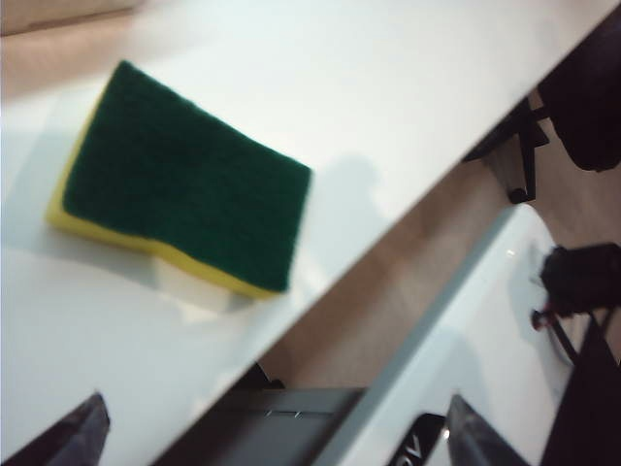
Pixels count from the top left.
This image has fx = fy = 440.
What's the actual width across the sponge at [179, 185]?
7 centimetres

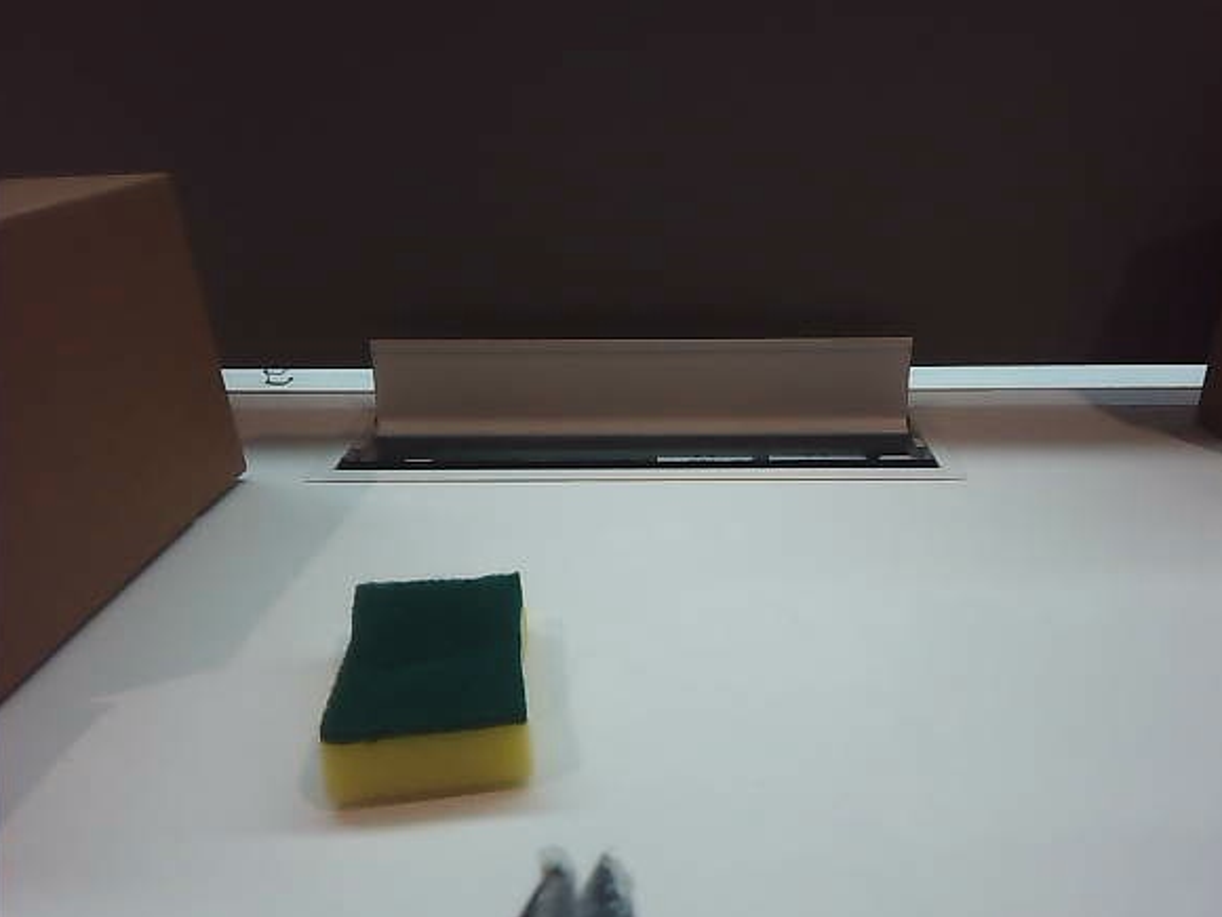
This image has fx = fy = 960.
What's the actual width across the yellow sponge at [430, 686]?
7 centimetres

